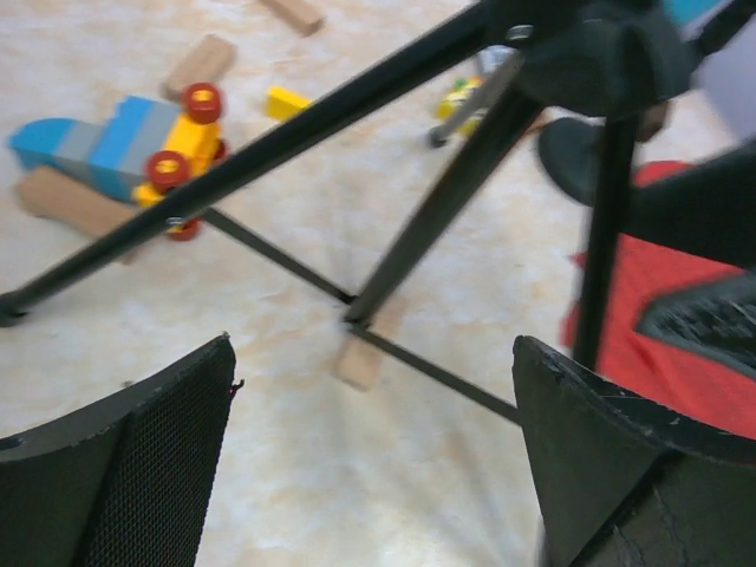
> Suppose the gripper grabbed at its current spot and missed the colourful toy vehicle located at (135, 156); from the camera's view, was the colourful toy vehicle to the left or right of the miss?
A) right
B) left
B) left
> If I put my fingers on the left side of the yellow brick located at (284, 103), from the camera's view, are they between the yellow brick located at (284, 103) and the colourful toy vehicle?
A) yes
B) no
A) yes
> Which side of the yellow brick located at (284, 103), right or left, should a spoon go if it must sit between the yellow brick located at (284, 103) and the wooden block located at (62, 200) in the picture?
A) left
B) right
A) left
